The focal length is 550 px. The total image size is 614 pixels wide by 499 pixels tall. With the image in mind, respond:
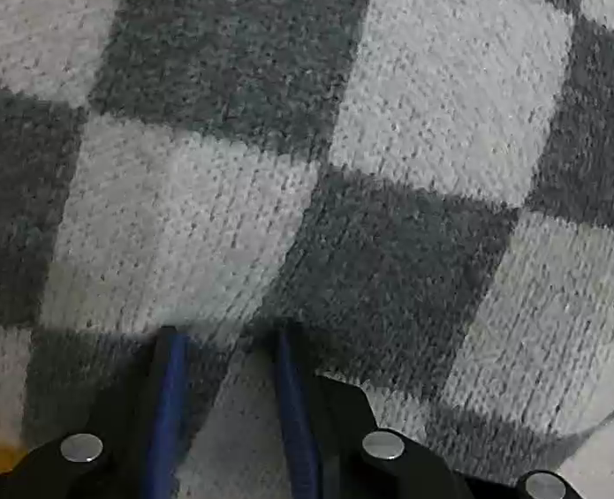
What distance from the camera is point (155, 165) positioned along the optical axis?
9.8 cm

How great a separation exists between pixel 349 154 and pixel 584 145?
0.054 metres

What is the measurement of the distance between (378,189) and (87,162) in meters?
0.056

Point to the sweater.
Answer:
(224, 39)

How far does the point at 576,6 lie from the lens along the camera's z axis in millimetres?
100

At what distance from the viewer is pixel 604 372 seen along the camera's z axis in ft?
0.395

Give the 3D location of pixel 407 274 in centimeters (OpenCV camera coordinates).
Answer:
(2.0, 0.5, 10.9)

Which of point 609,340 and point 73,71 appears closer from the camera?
point 73,71

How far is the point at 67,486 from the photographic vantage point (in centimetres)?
6.5

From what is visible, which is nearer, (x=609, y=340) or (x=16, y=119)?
(x=16, y=119)

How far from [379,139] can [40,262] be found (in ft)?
0.235

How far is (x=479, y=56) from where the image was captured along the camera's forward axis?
100 millimetres

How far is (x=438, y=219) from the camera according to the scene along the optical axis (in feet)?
0.351

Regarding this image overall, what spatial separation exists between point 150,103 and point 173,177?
15 millimetres

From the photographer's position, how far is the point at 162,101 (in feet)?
0.312

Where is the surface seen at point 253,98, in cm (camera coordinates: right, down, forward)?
(-0.9, -2.8, 9.7)

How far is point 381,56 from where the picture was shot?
0.098m
